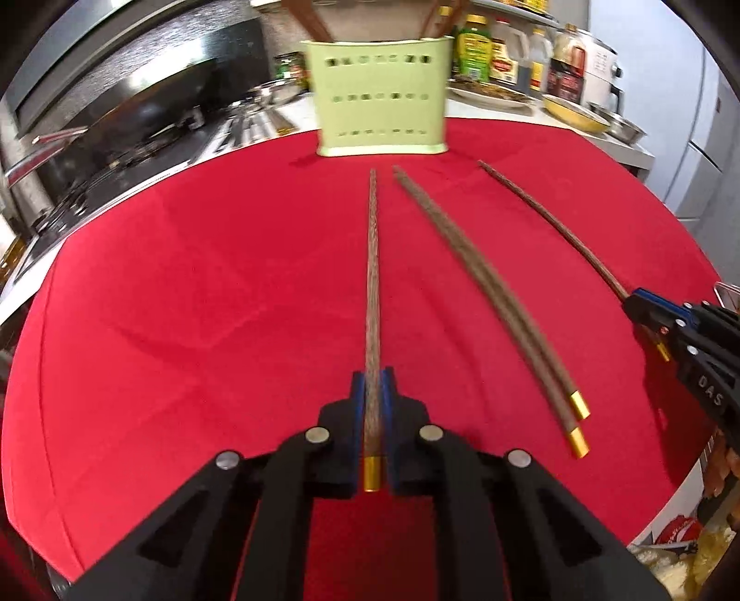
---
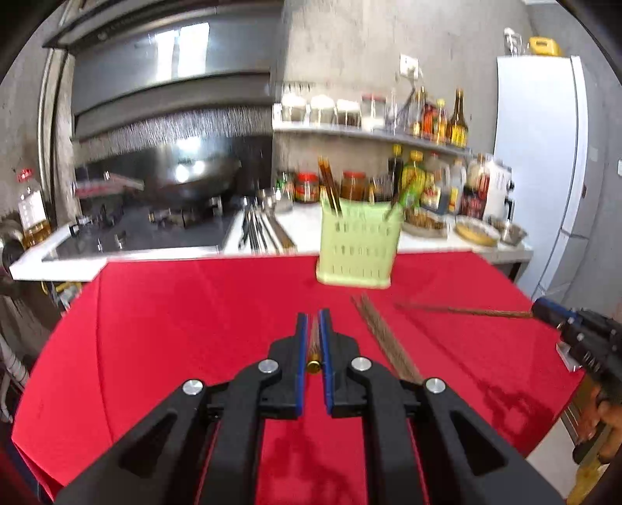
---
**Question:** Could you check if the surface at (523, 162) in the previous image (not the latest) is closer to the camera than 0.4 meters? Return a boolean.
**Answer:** True

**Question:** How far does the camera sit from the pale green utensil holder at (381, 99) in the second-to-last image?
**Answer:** Approx. 0.223 meters

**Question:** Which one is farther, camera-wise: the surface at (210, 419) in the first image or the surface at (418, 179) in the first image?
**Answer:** The surface at (418, 179) in the first image

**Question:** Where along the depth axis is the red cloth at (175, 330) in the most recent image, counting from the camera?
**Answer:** Approx. 0.301 meters

